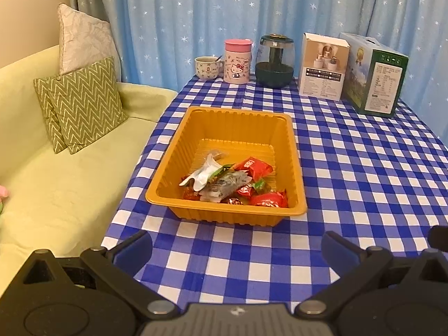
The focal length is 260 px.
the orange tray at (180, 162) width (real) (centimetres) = 21.5
